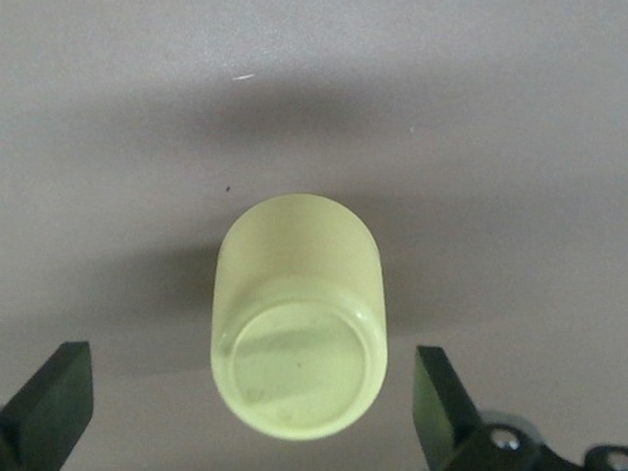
For alignment with the yellow cup at x=297, y=317, how should the TCP move across and up or down in its own frame, in centimetres? A rough figure will do. -> Right by 1 cm, then up by 1 cm.
